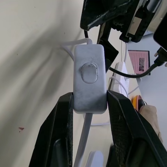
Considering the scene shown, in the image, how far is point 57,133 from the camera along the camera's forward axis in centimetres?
6.1

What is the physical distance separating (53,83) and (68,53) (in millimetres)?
72

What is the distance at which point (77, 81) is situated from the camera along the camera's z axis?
0.320 feet

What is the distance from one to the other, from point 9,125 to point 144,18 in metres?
0.188

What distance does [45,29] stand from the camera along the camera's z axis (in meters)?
0.206

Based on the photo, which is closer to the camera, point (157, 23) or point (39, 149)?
point (39, 149)

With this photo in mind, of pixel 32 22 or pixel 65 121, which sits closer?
pixel 65 121

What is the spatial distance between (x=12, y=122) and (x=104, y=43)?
0.148 m

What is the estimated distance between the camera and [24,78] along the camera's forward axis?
16.2cm

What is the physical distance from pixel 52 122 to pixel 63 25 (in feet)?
0.722

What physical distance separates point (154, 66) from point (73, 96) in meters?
0.149

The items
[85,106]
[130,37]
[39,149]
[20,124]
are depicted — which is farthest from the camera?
[130,37]

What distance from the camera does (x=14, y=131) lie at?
0.141 metres

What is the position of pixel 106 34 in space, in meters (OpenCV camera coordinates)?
(0.031, -0.065, 0.183)

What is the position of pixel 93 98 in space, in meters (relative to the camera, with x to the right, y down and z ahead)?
(0.007, 0.010, 0.095)

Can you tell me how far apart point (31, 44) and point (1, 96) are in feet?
0.263

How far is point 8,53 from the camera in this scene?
0.486 feet

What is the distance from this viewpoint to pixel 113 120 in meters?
0.082

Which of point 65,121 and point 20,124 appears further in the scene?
point 20,124

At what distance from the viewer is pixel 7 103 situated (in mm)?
140

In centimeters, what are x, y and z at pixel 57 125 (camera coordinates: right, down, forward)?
(-1.2, 2.0, 6.5)

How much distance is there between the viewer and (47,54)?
0.202m

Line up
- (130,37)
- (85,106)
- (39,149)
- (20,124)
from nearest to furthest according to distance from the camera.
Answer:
(39,149) → (85,106) → (20,124) → (130,37)
